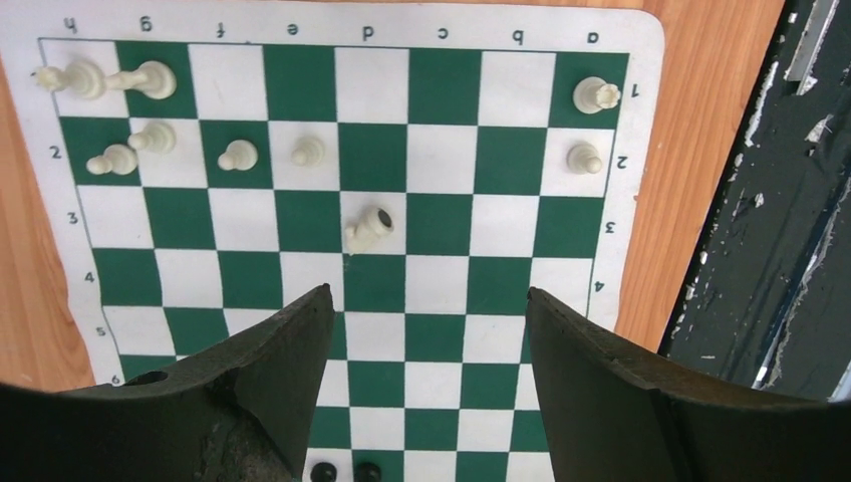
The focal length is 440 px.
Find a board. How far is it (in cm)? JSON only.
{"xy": [427, 87], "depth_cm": 22.4}
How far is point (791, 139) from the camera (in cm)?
23.4
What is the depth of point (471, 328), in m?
0.27
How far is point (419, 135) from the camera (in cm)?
23.1
